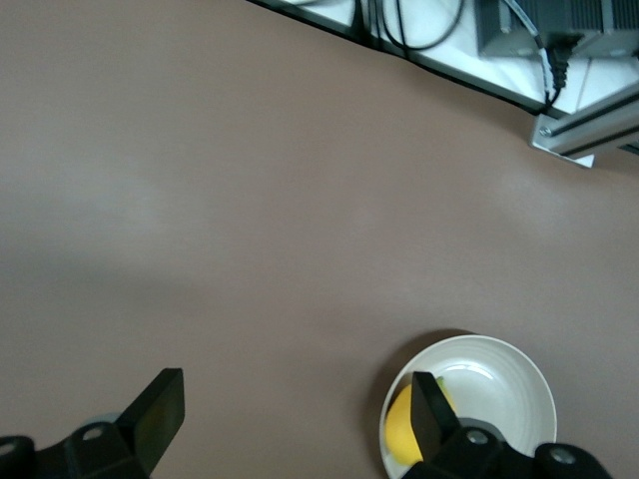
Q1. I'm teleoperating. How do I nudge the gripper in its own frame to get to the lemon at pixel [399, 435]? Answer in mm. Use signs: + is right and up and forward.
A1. [85, -142, 198]

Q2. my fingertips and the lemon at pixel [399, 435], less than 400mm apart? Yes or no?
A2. yes

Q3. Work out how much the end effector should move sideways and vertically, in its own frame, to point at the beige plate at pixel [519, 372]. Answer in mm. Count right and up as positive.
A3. [226, -101]

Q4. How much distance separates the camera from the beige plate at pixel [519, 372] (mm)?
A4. 421

